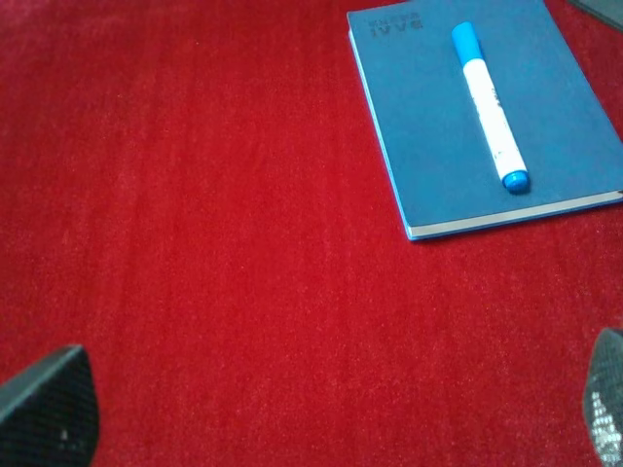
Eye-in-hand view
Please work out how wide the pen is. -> 1.6 centimeters
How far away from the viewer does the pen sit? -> 38.3 centimeters
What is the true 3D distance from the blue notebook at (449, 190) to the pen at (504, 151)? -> 4.2 centimeters
